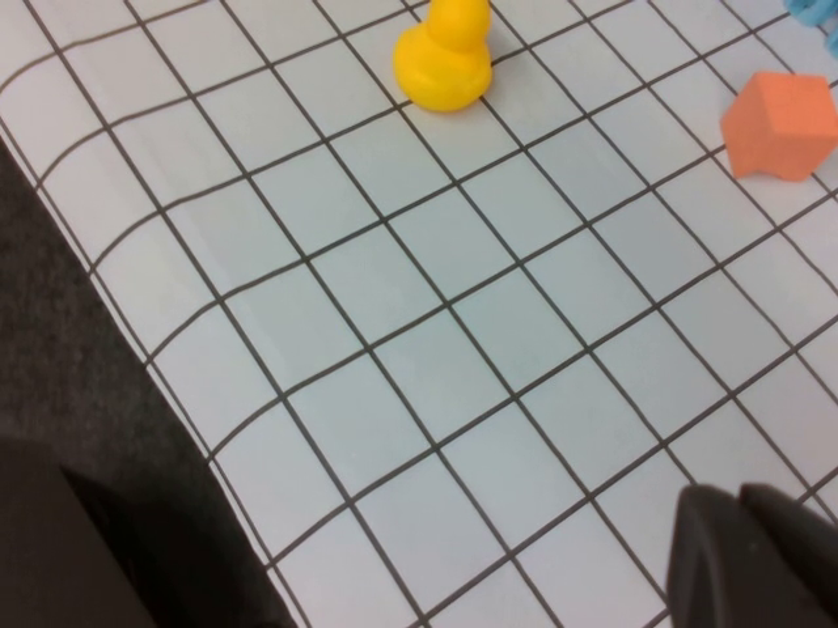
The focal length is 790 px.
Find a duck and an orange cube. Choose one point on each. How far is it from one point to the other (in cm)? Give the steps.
Duck: at (445, 54), depth ≈ 35.6 cm
Orange cube: at (782, 124), depth ≈ 35.3 cm
Difference in the image plane ≈ 15.2 cm
Depth difference = 35.6 - 35.3 = 0.3 cm
Distance = √(difference in the image plane² + depth difference²) = √(15.2² + 0.3²) = 15.2 cm
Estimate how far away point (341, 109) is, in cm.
36.8
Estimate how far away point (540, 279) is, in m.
0.34
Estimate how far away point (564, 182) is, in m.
0.37
